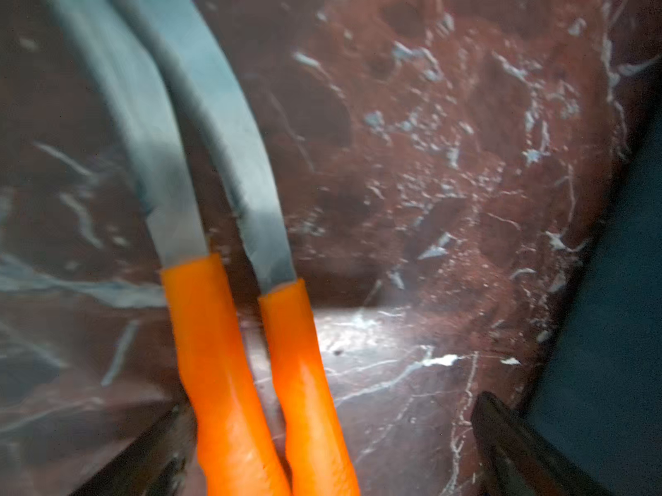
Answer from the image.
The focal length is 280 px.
Q: Find the gripper displacement, left-right and up-down in the camera view, that aligns it with the orange handle at x=236, y=455.
A: left 1.2 inches, down 0.1 inches
B: right 1.2 inches, down 0.1 inches
A: A
